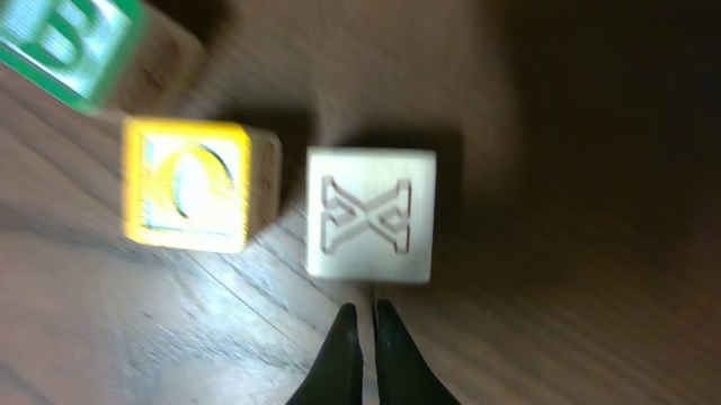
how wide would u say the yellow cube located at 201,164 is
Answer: 4 cm
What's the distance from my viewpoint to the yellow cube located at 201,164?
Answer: 8 cm
